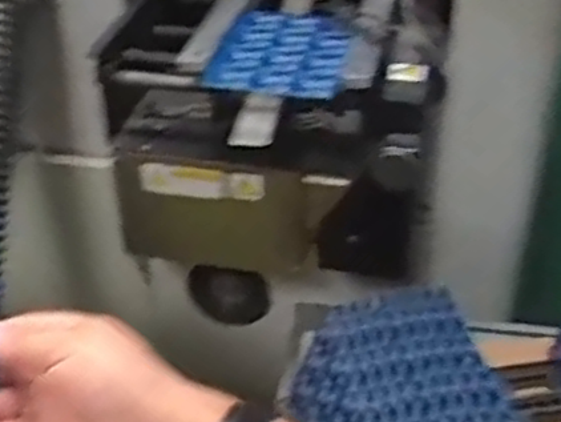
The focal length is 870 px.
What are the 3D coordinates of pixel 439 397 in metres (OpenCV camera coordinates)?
(0.146, 0.171, 0.807)

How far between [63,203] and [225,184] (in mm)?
406

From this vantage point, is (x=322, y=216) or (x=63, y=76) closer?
(x=322, y=216)

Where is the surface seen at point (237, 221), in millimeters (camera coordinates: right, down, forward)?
(-55, 13, 1094)

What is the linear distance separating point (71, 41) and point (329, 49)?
1.487 feet

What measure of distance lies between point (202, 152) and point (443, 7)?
339 millimetres

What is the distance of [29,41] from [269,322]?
1.866 feet

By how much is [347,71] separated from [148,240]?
403mm

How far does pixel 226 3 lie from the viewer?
107.6cm

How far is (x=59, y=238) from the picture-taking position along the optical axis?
54.30 inches

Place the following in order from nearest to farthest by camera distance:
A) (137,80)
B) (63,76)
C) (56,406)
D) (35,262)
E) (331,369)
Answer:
(56,406) → (331,369) → (137,80) → (63,76) → (35,262)

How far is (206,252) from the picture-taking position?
45.04 inches

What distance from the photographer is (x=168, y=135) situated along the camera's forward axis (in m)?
1.070

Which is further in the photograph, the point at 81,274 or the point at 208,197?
the point at 81,274

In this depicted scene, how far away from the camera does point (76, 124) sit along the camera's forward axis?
1.292 meters

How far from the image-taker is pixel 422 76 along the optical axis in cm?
98.3

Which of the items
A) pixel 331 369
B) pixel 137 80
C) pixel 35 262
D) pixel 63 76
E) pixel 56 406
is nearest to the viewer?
pixel 56 406

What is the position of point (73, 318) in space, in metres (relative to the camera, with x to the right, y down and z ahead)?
(-0.126, 0.066, 0.532)

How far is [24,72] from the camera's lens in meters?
1.253

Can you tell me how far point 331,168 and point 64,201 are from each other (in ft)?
1.726

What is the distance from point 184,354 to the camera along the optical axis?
4.822ft

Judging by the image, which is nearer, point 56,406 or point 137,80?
point 56,406

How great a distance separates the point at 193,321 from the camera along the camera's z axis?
1440 mm
